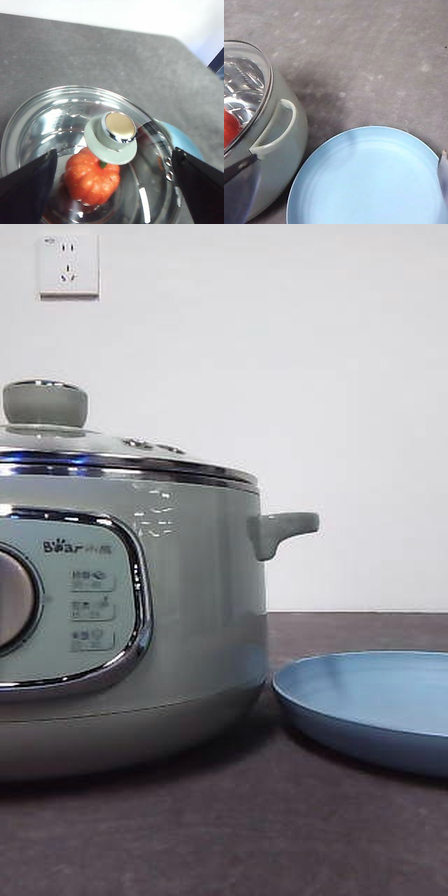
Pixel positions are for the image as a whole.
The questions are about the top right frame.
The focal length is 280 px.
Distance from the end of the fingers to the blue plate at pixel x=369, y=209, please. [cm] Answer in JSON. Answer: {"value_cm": 24}
